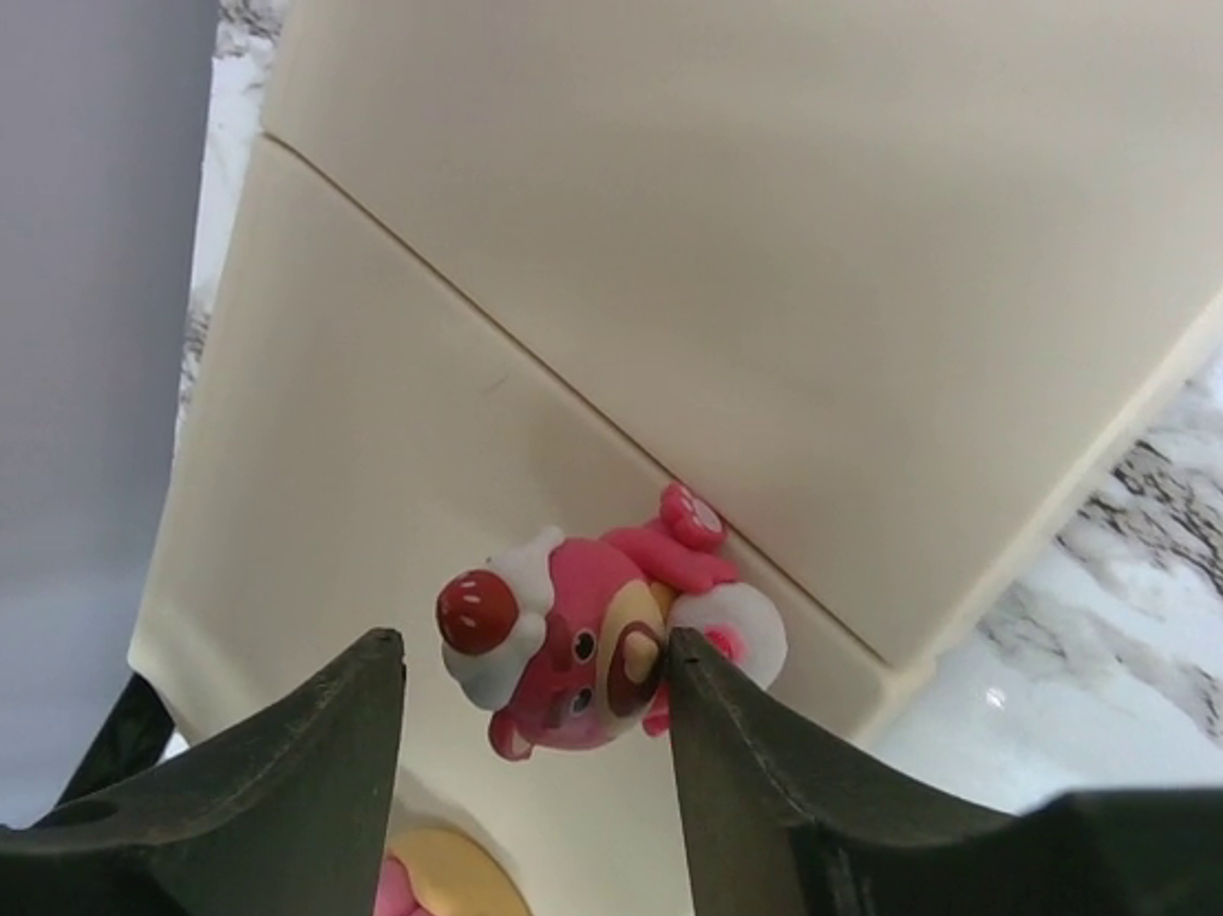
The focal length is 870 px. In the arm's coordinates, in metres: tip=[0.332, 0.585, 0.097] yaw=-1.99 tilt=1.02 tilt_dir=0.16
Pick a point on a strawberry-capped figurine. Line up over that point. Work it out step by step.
Strawberry-capped figurine: pixel (555, 630)
Spot straight below the gripper: (533, 648)
Offset right in the image ≈ 0.011 m
Offset up in the image ≈ 0.005 m
Image right, in the arm's axes = (cos(yaw), sin(yaw)) = (cos(-1.99), sin(-1.99)) = (-0.407, -0.913)
Image up, in the arm's axes = (-sin(yaw), cos(yaw)) = (0.913, -0.407)
Move = offset right * image right + offset up * image up = 0.011 * (-0.407, -0.913) + 0.005 * (0.913, -0.407) = (0.000, -0.012) m
Goal = tip + move = (0.332, 0.585) + (0.000, -0.012) = (0.332, 0.573) m
Length of the move = sqrt(0.000^2 + (-0.012)^2) = 0.012 m
Lined up already (within 0.02 m)? 0.012 < 0.02, so yes
